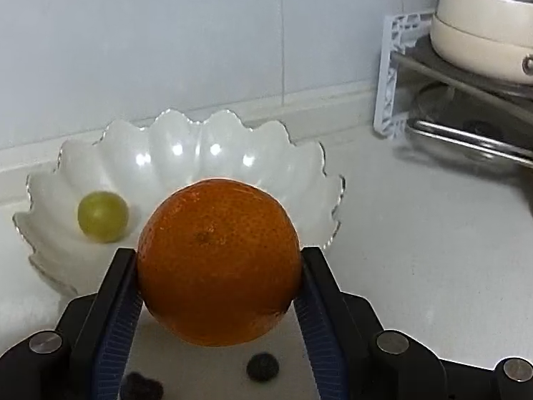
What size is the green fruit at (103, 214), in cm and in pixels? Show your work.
Physical size ≈ 4.7 cm
Edge pixels: (103, 191), (103, 242)
Size in the image = 242 - 191 = 51 px
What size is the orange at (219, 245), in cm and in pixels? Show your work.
Physical size ≈ 4.4 cm
Edge pixels: (219, 179), (219, 345)
Size in the image = 345 - 179 = 166 px
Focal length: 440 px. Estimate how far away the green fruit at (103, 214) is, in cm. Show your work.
Distance = focal length * physical size / size in the image = 440 * 4.7 / 51 = 40.5 cm
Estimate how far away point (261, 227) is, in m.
0.108
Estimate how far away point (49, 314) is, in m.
0.335
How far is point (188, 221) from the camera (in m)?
0.109
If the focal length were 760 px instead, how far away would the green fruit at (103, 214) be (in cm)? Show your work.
Distance = focal length * physical size / size in the image = 760 * 4.7 / 51 = 70.0 cm
